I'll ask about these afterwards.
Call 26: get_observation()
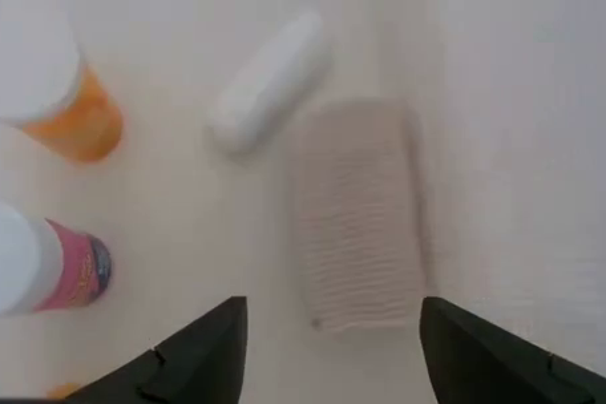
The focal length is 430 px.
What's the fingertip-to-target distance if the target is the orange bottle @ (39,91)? 13.6 cm
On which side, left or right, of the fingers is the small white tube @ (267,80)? Left
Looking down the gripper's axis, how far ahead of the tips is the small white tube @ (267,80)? 13.2 cm
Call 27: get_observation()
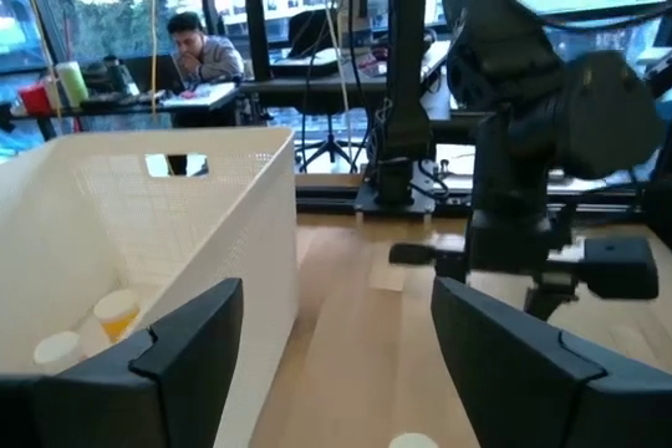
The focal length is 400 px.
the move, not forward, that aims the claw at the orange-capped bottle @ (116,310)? 19.1 cm left and 16.6 cm down
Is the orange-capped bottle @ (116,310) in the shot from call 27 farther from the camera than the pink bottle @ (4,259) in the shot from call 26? Yes
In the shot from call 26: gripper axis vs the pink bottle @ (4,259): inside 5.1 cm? No
